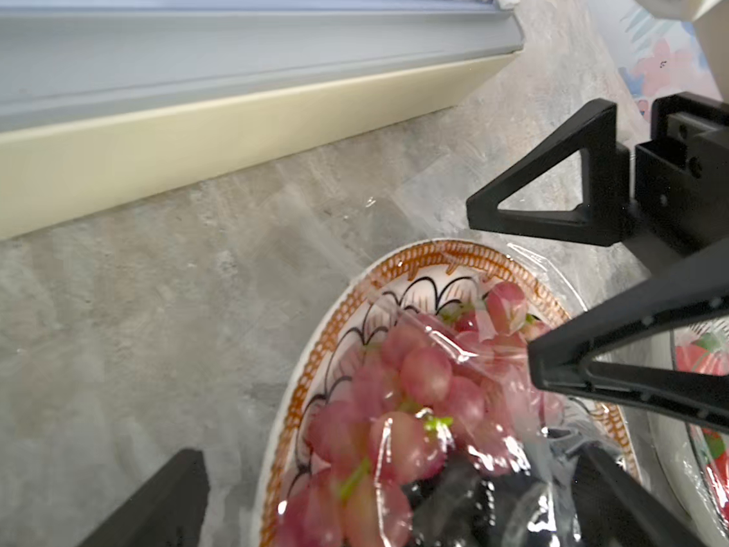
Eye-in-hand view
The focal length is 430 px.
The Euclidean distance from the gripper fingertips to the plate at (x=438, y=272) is 8.8 cm.
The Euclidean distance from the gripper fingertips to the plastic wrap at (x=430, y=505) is 4.5 cm.
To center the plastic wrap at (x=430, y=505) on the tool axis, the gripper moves 1.1 cm right and 4.0 cm down.
